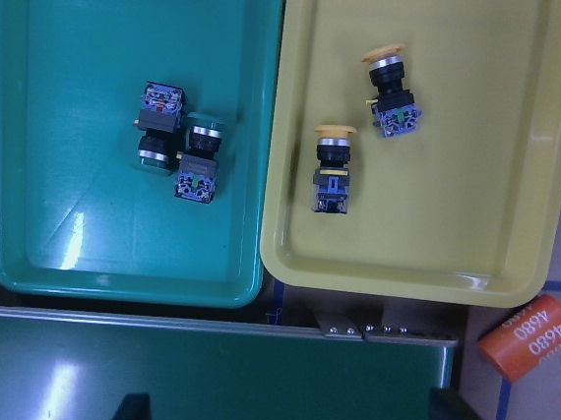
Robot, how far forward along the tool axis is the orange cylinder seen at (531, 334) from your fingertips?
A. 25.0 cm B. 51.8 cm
A
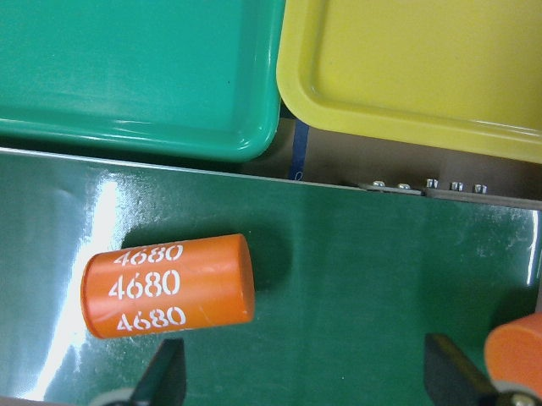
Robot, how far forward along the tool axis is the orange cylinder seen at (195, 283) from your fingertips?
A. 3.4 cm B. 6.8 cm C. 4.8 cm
A
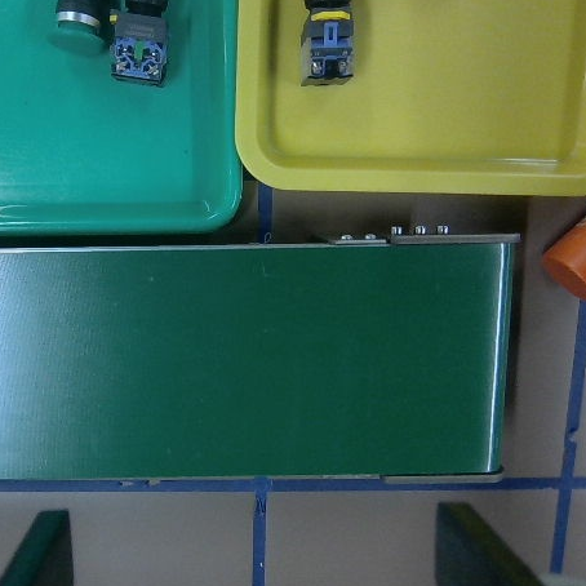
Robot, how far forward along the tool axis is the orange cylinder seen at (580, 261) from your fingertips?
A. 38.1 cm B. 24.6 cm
B
